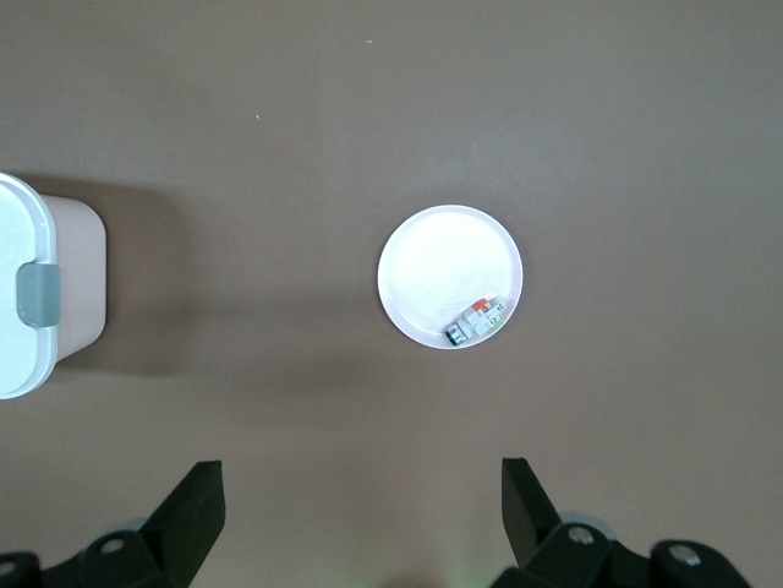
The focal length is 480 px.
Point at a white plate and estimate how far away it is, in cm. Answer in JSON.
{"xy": [449, 257], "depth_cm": 61.4}
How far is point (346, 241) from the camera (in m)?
0.62
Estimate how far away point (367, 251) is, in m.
0.62
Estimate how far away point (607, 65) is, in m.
0.58
